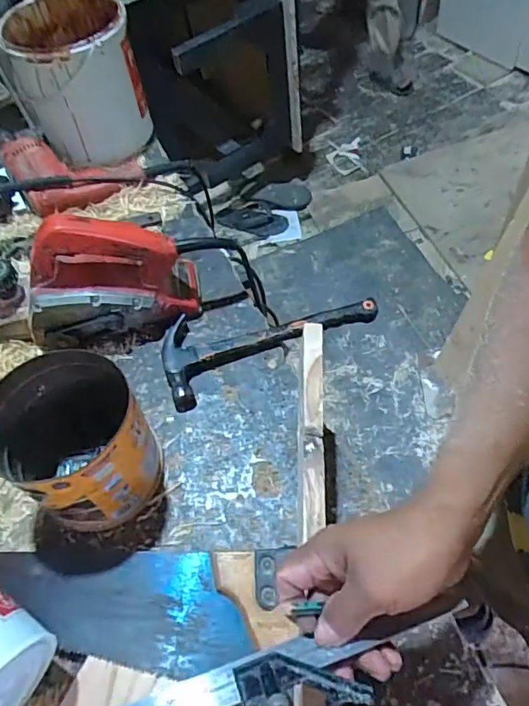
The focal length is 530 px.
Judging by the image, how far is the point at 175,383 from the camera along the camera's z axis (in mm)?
610

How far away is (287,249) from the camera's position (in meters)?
1.76

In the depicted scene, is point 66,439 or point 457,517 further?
point 66,439

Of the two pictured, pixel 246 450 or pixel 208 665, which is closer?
pixel 208 665

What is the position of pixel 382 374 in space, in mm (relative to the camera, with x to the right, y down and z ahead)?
(319, 58, 1440)

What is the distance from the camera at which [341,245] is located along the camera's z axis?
5.659 ft

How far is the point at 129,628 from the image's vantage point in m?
0.48

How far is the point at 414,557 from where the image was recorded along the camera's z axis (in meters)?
0.33

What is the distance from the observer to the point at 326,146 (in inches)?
80.31

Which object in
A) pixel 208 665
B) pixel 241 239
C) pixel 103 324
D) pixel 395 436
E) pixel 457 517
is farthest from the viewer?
pixel 241 239

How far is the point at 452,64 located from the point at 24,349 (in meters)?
2.20

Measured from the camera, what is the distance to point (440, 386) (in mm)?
1380

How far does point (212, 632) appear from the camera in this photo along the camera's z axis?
477mm

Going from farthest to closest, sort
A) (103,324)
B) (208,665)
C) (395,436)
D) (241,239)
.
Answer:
(241,239)
(395,436)
(103,324)
(208,665)

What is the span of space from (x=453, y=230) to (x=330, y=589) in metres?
1.54

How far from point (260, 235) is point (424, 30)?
3.865ft

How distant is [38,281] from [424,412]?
103.8 cm

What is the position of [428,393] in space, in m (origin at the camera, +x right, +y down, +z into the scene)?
(0.428, 0.105, 1.400)

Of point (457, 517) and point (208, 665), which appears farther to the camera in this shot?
point (208, 665)

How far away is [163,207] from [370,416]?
817 millimetres

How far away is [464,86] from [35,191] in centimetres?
191.8

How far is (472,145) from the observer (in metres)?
1.90

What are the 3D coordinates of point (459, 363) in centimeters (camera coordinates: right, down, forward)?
(46.7, 2.5, 127.5)
